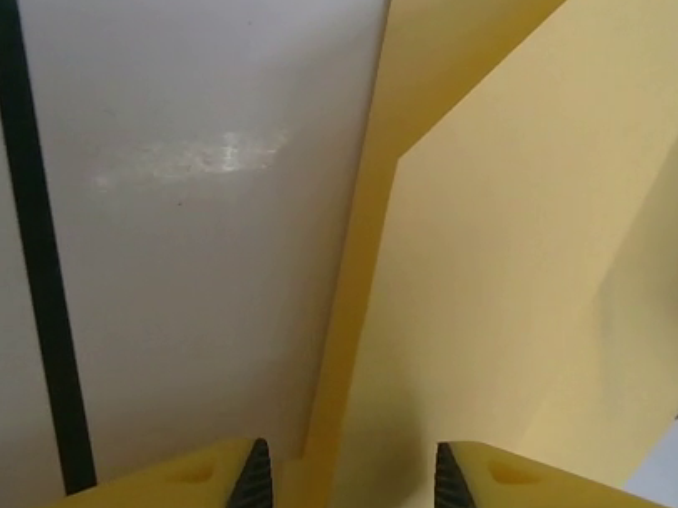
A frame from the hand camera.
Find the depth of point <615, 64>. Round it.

4 inches.

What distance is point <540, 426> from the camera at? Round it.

5 inches.

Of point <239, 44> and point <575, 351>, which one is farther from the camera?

Point <575, 351>.

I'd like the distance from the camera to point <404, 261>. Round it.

4 inches.

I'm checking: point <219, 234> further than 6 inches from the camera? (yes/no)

No.

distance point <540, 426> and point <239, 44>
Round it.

3 inches.

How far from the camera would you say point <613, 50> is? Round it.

4 inches.

